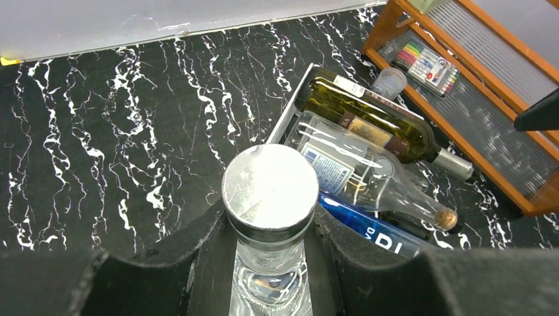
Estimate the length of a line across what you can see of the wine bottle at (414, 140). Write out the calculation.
True size ~ 29.4 cm
Endpoints: (303, 84), (478, 173)
Size in the image = sqrt((478 - 303)**2 + (173 - 84)**2) = 196 px
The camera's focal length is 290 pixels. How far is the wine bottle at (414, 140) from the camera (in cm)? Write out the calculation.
Distance from the camera = focal length * true size / size in the image = 290 * 29.4 / 196 = 43.5 cm
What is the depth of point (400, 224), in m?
0.39
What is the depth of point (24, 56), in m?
0.56
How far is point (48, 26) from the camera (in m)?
0.53
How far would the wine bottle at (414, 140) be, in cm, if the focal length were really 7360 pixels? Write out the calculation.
Distance from the camera = focal length * true size / size in the image = 7360 * 29.4 / 196 = 1104.0 cm
